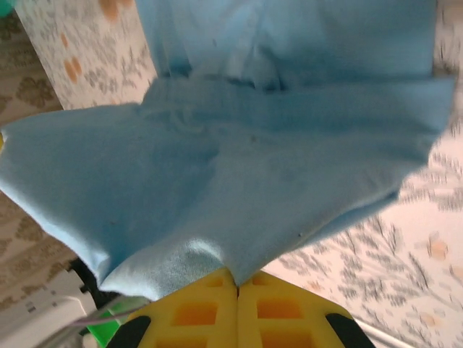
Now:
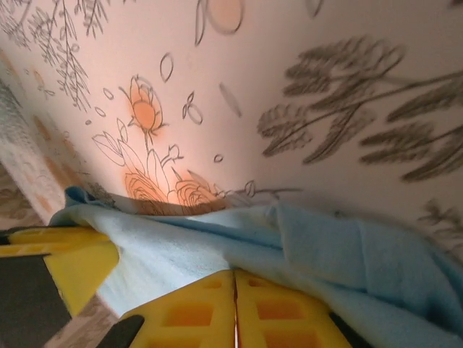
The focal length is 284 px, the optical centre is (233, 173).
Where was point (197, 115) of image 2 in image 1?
out of view
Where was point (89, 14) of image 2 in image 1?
out of view
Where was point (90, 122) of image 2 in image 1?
out of view
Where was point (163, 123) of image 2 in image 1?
out of view
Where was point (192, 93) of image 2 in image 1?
out of view
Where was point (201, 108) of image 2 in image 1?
out of view
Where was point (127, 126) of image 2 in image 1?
out of view
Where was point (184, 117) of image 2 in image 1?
out of view
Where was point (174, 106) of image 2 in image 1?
out of view
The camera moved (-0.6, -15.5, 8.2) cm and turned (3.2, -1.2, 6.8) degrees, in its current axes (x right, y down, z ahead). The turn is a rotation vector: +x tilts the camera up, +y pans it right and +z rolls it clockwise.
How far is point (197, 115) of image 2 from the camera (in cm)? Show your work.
In image 1: out of view, so can't triangulate
Depth by eye ≈ 7.6 cm
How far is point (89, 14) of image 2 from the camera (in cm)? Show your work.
In image 1: out of view, so can't triangulate
Depth by eye ≈ 8.4 cm
